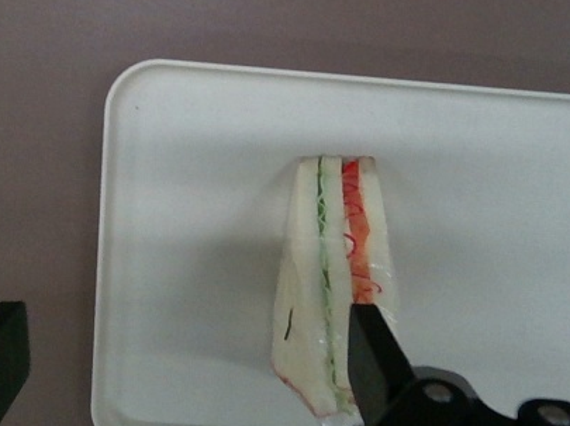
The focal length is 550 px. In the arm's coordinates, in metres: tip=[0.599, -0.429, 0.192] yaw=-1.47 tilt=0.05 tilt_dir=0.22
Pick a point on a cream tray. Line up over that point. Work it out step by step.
Cream tray: at (189, 214)
Where the gripper would land: (214, 185)
Offset right in the picture ≈ -0.016 m
Offset up in the picture ≈ -0.018 m
Picture right, in the arm's axes = (cos(yaw), sin(yaw)) = (cos(-1.47), sin(-1.47)) = (0.101, -0.995)
Picture up, in the arm's axes = (-sin(yaw), cos(yaw)) = (0.995, 0.101)
Move = offset right × picture right + offset up × picture up = -0.016 × (0.101, -0.995) + (-0.018) × (0.995, 0.101) = (-0.020, 0.014) m
Target = tip + move = (0.599, -0.429) + (-0.020, 0.014) = (0.579, -0.415) m
Length of the move = √((-0.020)² + 0.014²) = 0.024 m
Lined up before the move (within 0.02 m)? 0.024 ≥ 0.02, so no
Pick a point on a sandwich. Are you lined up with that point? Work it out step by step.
Sandwich: at (331, 270)
Where the gripper would land: (214, 185)
Offset right in the picture ≈ 0.063 m
Offset up in the picture ≈ -0.033 m
Picture right, in the arm's axes = (cos(yaw), sin(yaw)) = (cos(-1.47), sin(-1.47)) = (0.101, -0.995)
Picture up, in the arm's axes = (-sin(yaw), cos(yaw)) = (0.995, 0.101)
Move = offset right × picture right + offset up × picture up = 0.063 × (0.101, -0.995) + (-0.033) × (0.995, 0.101) = (-0.026, -0.066) m
Target = tip + move = (0.599, -0.429) + (-0.026, -0.066) = (0.573, -0.495) m
Length of the move = √((-0.026)² + (-0.066)²) = 0.071 m
Lined up (within 0.02 m)? 0.071 ≥ 0.02, so no
